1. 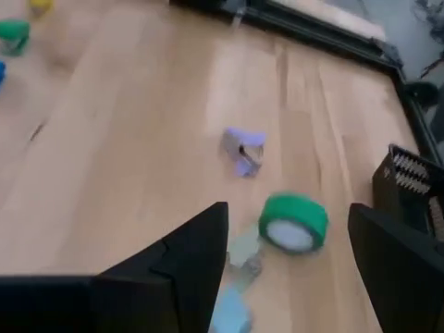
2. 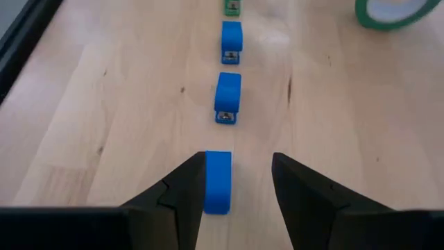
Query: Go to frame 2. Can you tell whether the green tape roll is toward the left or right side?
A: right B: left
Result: A
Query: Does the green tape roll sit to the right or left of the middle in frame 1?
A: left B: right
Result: B
